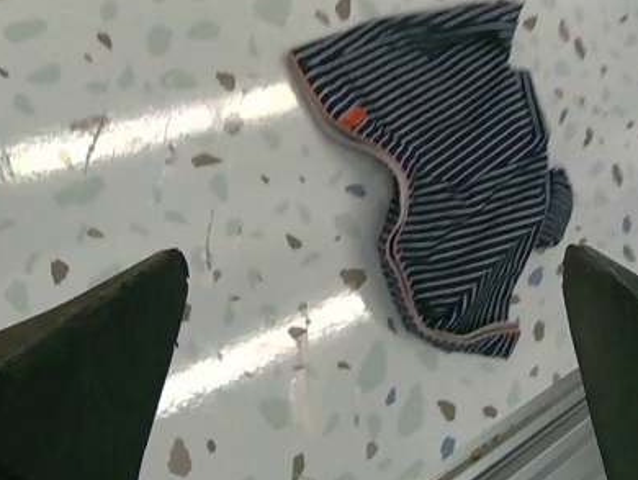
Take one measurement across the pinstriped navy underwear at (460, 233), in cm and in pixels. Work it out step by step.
Physical span ~ 25.3 cm
Edges: (401, 17), (494, 356)
Span in pixels = sqrt((494 - 401)**2 + (356 - 17)**2) = 352 px
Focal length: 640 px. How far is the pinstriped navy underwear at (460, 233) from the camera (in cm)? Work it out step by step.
Distance from the camera = focal length * physical span / span in pixels = 640 * 25.3 / 352 = 46.0 cm
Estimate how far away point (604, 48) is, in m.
0.596
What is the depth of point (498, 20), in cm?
47.1
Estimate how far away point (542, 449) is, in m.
0.488
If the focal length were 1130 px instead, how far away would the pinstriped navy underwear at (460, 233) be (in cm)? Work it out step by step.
Distance from the camera = focal length * physical span / span in pixels = 1130 * 25.3 / 352 = 81.2 cm
